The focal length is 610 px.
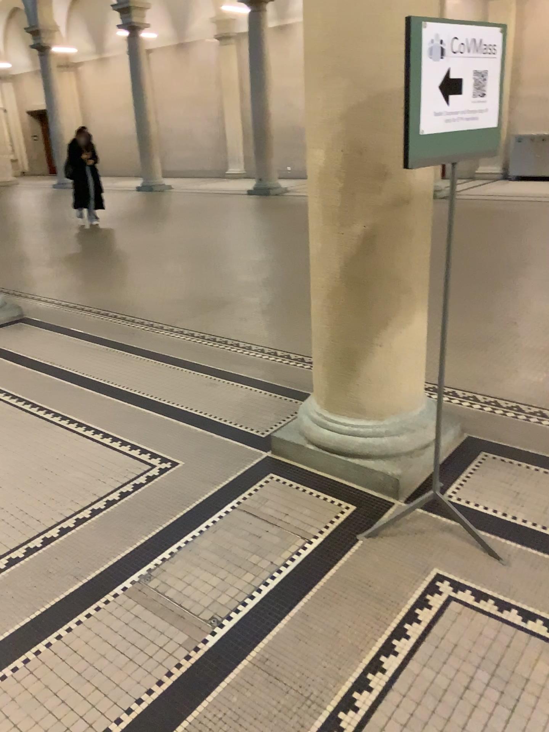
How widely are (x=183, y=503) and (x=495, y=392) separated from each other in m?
2.00

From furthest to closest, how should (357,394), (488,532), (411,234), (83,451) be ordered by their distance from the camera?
1. (83,451)
2. (357,394)
3. (411,234)
4. (488,532)

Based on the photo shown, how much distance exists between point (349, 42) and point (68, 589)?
2274 millimetres

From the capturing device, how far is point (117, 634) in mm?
2016

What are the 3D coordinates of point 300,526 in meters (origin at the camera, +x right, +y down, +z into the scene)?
(0.11, 0.70, 2.52)

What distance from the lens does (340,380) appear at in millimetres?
2791

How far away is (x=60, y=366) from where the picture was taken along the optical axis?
14.4 ft

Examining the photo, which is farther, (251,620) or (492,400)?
(492,400)

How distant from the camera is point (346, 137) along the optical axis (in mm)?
2385

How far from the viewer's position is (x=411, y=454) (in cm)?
279

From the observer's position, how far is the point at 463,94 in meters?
1.94

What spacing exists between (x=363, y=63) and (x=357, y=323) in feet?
3.36

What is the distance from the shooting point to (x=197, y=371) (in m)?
4.16

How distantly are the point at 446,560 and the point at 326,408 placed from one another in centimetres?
89

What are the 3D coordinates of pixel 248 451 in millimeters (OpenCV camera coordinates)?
(-126, 482, 3113)

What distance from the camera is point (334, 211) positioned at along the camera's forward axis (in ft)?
8.21

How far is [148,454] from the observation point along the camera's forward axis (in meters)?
3.15

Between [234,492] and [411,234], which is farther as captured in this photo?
[234,492]

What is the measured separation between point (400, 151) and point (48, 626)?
6.89ft

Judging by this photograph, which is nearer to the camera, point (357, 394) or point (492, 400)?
point (357, 394)

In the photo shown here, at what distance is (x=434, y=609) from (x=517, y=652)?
280mm

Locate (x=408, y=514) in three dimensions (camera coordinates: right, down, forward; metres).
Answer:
(0.56, 0.65, 2.52)

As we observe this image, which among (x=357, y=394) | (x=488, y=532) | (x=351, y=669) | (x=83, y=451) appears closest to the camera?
(x=351, y=669)
